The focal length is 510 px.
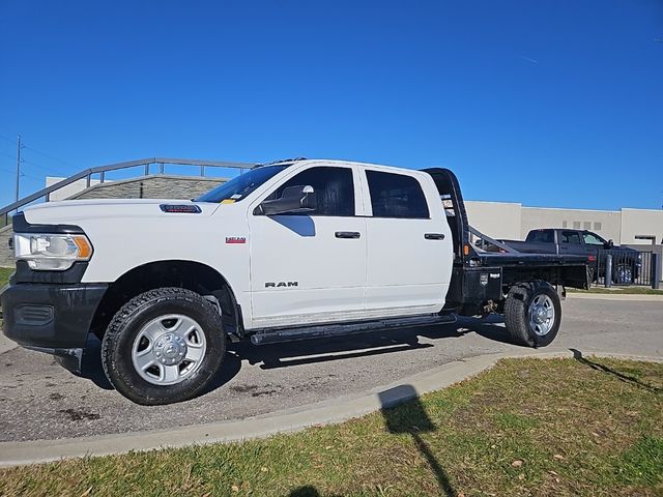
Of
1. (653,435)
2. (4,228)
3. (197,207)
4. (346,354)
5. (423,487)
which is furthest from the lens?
(4,228)

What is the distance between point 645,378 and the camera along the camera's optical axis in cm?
493

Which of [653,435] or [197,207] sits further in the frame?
[197,207]

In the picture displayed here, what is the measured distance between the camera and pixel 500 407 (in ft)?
13.1

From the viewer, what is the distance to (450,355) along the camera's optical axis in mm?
6102

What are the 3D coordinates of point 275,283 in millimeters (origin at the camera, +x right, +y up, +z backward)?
(-509, -313, -4629)

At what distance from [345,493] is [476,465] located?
0.85 meters

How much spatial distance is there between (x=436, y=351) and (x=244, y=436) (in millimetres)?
3512

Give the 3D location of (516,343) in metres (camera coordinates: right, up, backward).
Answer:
(2.40, -1.23, -6.67)

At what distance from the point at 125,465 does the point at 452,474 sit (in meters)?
1.84

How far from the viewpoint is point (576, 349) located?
6.34 m

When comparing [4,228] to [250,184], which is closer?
[250,184]

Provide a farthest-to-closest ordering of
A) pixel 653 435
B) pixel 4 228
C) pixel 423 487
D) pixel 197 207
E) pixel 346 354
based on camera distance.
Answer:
pixel 4 228, pixel 346 354, pixel 197 207, pixel 653 435, pixel 423 487

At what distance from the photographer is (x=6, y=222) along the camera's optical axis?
1683 centimetres

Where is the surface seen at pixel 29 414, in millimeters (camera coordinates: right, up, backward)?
(-2264, -1247, -3852)

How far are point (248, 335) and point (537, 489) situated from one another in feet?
9.07

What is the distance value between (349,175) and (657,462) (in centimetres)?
349

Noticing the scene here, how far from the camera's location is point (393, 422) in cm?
363

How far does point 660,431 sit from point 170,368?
3653mm

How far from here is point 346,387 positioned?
4684mm

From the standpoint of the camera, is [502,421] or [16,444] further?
[502,421]

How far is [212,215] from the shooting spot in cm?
438

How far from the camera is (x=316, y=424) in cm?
360
